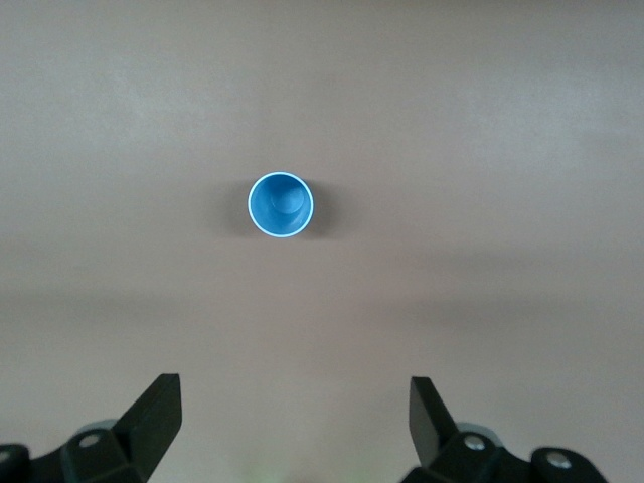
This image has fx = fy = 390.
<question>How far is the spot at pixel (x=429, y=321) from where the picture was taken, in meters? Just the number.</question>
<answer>0.60</answer>
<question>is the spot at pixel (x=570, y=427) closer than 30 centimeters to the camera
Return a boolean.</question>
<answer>false</answer>
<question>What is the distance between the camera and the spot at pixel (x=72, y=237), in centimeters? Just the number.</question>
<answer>57</answer>
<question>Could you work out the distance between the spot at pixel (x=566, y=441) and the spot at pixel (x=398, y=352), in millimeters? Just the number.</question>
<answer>328</answer>
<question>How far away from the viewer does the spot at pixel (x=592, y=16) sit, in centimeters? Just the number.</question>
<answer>52</answer>
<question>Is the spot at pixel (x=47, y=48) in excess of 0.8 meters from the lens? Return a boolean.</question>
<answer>false</answer>
